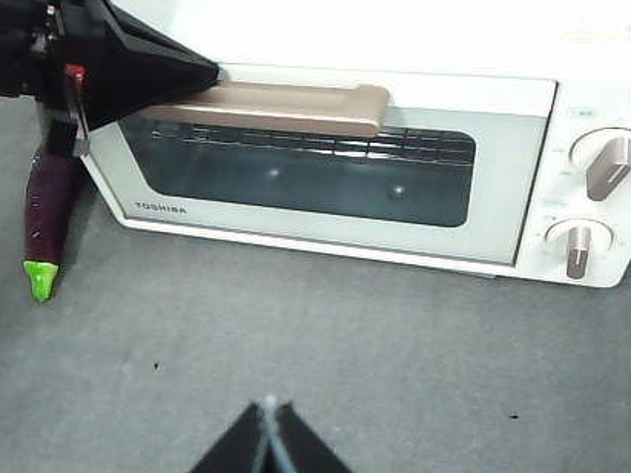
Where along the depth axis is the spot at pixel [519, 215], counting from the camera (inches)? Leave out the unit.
16.9

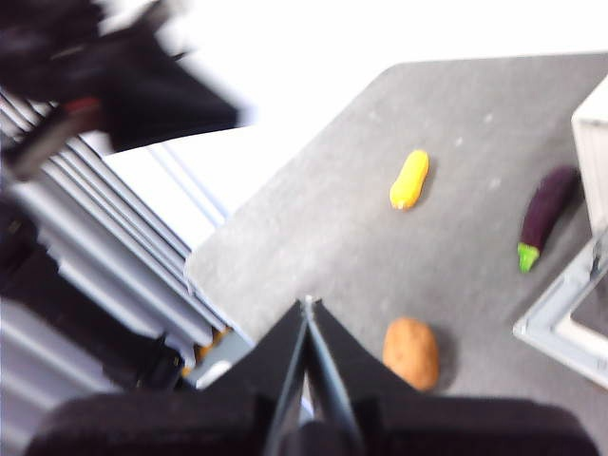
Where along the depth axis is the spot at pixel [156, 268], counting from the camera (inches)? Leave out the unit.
67.9

